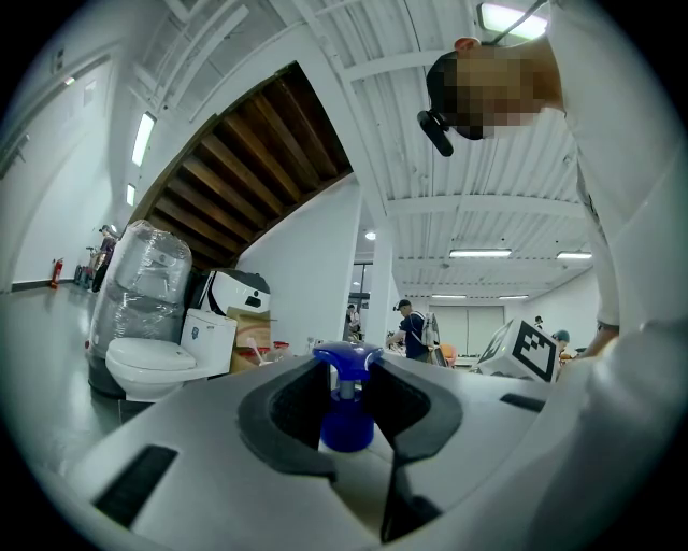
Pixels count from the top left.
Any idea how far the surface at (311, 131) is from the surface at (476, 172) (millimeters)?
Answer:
approx. 1930 millimeters
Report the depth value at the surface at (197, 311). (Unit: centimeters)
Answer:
approx. 79.6 centimeters
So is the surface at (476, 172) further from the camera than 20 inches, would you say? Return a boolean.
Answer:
true
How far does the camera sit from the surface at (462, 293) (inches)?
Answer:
approx. 171.9 inches
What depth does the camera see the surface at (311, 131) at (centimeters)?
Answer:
approx. 122.5 centimeters
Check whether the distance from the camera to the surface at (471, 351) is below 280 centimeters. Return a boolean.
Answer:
false
